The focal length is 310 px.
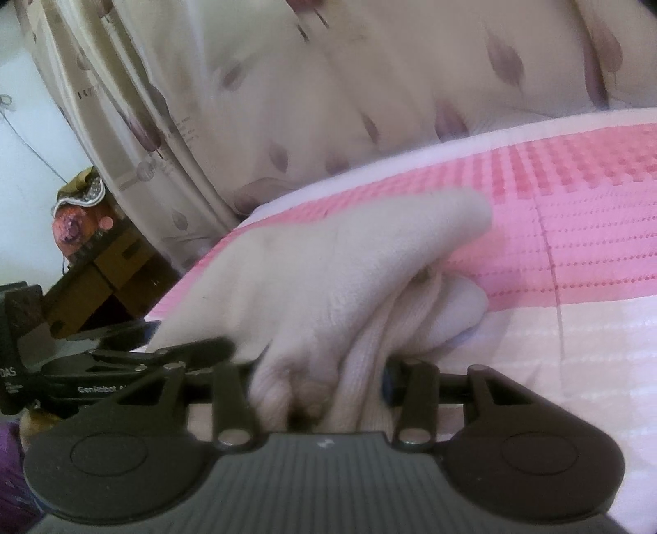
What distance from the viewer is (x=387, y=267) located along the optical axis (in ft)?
0.325

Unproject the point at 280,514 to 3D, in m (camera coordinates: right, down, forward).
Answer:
(-0.008, 0.038, 0.037)

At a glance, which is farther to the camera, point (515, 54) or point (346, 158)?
point (346, 158)

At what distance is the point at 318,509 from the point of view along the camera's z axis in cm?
3.9

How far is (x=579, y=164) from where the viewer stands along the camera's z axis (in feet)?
0.717

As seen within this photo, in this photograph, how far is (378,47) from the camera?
1.266ft

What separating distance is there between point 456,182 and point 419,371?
30.5cm

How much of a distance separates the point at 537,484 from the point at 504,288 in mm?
161

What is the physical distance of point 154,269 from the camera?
39.83 inches

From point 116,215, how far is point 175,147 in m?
0.505

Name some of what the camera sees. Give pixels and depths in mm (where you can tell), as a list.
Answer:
- garment (328,279)
- pink cover (575,226): 170 mm

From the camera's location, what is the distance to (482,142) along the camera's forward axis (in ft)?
1.251

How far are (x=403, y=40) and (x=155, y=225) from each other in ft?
3.173

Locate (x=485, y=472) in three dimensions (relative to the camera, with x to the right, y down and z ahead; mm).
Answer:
(30, 37, 43)

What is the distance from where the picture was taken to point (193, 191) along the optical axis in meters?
0.748

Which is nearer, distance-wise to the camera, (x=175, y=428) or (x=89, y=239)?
(x=175, y=428)

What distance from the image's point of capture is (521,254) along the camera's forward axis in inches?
7.37

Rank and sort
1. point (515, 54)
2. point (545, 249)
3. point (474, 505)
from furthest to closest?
point (515, 54), point (545, 249), point (474, 505)
